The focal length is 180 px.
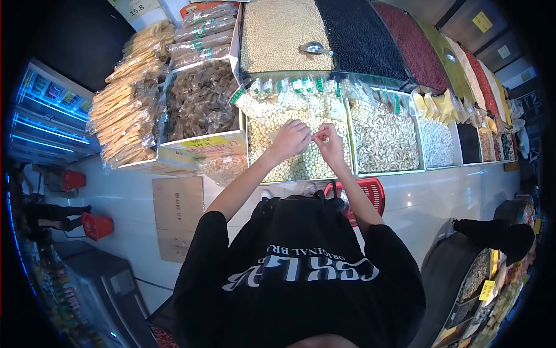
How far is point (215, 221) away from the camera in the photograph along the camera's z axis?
0.348 metres

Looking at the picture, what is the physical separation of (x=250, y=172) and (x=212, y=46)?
748 millimetres

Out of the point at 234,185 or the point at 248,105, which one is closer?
the point at 234,185

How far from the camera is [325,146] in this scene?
458mm

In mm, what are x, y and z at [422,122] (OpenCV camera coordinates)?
(807, -285, 746)

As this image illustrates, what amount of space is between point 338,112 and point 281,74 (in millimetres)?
269

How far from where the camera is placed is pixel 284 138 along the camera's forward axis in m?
0.442

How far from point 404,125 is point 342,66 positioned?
428 mm

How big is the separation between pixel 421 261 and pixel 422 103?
2.209 metres

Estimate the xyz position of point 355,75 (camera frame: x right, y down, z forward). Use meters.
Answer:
(0.322, -0.419, 0.640)

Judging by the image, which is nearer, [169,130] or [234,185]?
[234,185]

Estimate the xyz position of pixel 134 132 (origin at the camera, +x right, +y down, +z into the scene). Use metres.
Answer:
(-0.618, -0.169, 0.548)

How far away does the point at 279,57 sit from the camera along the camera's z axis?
24.47 inches

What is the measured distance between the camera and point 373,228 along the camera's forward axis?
14.69 inches

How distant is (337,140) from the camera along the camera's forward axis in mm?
441

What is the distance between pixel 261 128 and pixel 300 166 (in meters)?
0.216

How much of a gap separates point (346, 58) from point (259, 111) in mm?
441

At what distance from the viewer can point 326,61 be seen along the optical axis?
635 millimetres

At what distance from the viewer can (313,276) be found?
0.733ft

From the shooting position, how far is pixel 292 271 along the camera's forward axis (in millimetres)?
231
